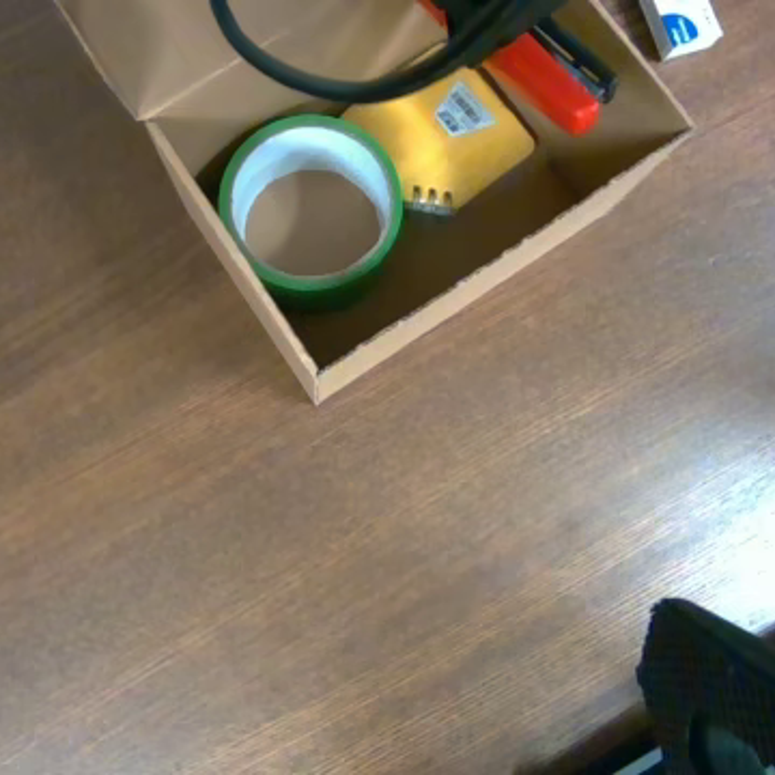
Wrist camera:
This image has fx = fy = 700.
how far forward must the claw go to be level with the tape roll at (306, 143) Ignoring sideways offset, the tape roll at (306, 143) is ahead of the fingertips along the gripper's pointing direction by 12 in.
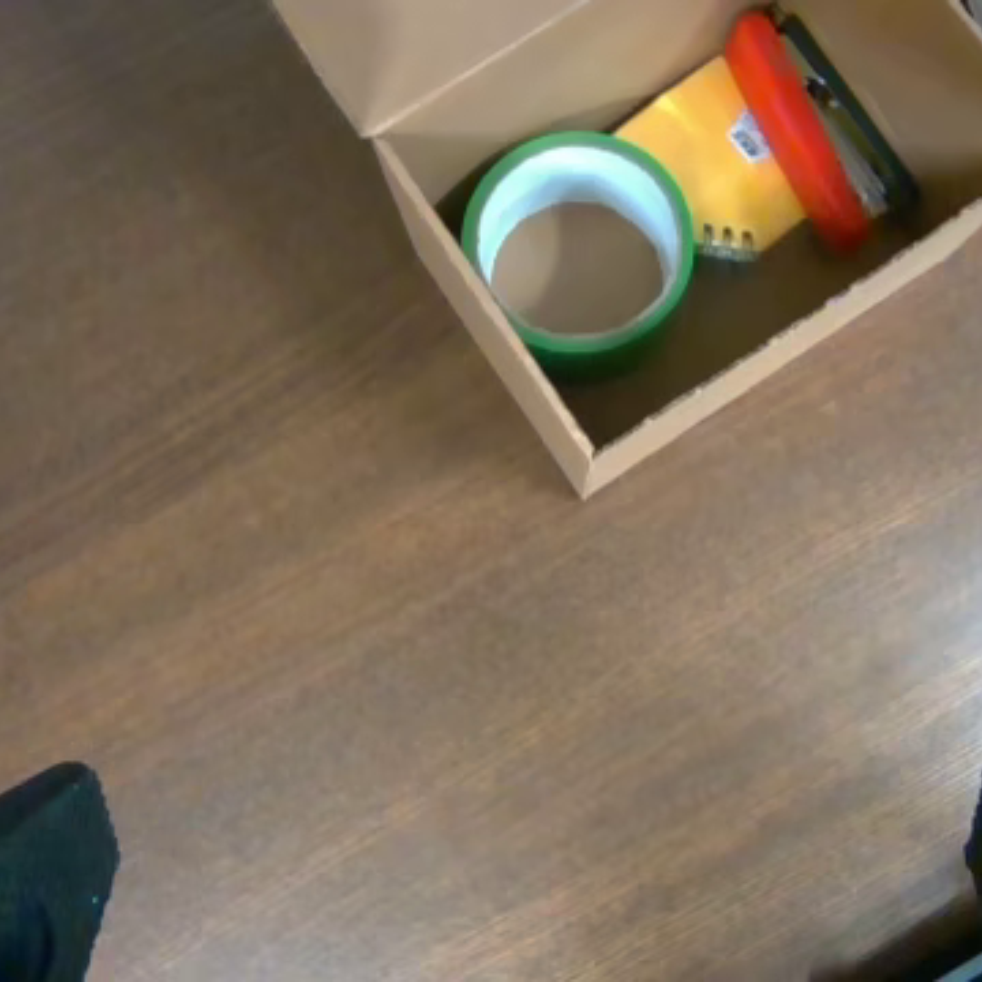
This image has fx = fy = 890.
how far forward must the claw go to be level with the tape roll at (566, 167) Ignoring sideways offset, the tape roll at (566, 167) is ahead of the fingertips along the gripper's pointing direction by 12 in.
